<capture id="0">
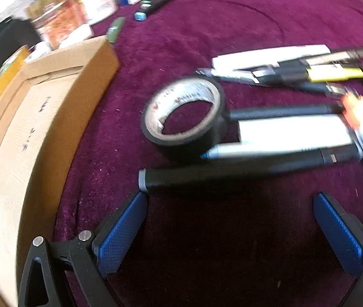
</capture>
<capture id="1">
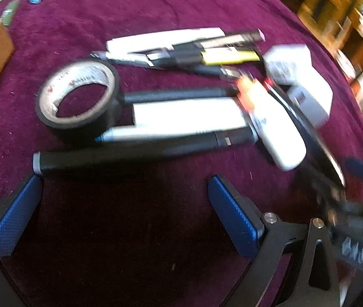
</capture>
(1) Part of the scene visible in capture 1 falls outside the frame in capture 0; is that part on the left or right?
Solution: Right.
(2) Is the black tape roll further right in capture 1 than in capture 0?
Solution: No.
